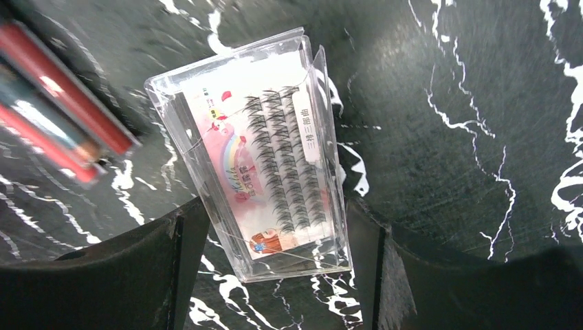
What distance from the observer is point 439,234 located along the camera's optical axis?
179 millimetres

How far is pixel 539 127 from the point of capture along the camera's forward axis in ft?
0.462

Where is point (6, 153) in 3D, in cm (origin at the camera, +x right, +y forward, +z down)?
(-14.9, 15.4, -0.7)

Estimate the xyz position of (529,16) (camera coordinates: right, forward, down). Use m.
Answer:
(0.093, 0.116, -0.059)

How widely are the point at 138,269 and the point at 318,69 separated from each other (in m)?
0.098

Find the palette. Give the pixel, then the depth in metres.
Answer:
(265, 148), 0.139 metres

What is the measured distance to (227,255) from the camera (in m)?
0.175

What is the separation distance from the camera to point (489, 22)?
0.117 meters

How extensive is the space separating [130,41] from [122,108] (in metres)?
0.032

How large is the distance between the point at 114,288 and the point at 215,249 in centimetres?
12.3

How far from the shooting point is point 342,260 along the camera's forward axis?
187 millimetres

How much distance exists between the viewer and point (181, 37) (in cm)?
12.2

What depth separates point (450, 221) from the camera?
0.173 metres

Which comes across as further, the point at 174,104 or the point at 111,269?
the point at 174,104

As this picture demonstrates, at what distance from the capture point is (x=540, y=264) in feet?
0.126

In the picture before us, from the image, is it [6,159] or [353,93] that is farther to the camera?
[6,159]

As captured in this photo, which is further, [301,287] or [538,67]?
[301,287]

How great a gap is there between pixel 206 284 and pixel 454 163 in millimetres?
175
